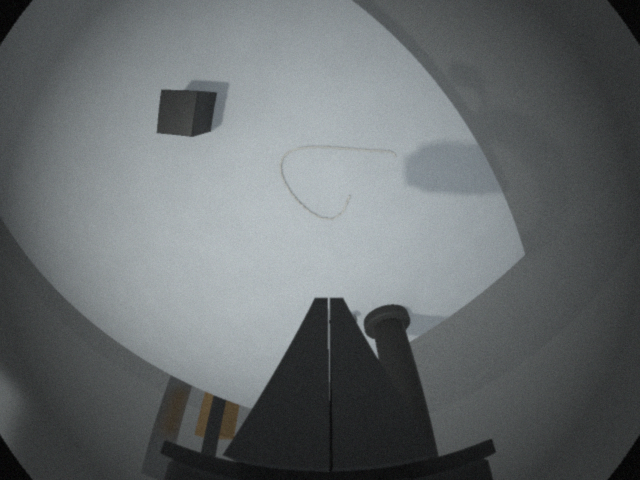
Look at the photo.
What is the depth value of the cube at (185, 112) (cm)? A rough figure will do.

18 cm.

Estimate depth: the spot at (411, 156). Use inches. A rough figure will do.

10 in.

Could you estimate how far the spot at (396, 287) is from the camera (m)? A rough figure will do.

0.37 m.

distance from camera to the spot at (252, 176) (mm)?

274 mm.

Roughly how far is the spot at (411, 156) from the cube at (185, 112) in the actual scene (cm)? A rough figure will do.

26 cm.

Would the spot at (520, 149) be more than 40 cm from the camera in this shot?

Yep.

